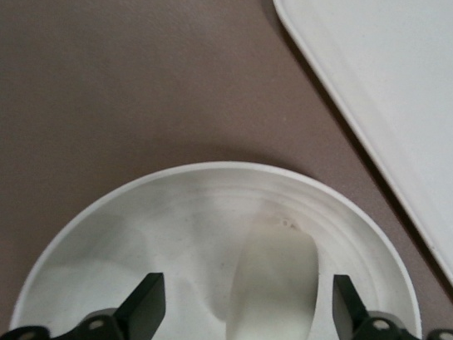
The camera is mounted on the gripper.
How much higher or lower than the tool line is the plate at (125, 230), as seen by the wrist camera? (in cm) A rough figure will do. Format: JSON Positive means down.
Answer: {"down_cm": -4}
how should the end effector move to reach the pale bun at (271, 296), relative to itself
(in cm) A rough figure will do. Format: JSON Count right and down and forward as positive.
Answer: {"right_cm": 1, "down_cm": -1, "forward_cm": -3}
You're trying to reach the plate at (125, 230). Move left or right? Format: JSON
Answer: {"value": "left"}
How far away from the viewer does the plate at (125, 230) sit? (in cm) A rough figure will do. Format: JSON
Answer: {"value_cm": 16}
